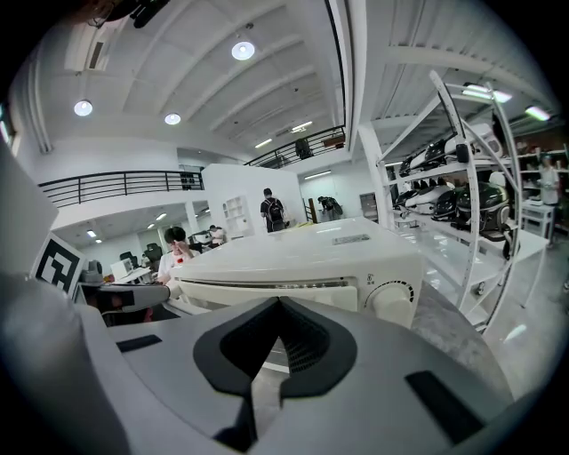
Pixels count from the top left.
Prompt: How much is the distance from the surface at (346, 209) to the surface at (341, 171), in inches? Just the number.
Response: 53.4

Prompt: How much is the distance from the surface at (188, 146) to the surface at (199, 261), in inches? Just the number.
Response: 224.7

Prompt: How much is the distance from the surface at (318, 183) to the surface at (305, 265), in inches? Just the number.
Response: 199.4

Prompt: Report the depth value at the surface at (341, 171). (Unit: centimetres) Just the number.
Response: 430.8

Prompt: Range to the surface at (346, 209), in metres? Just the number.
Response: 4.518

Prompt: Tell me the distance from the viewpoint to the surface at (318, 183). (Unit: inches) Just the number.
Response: 184.8

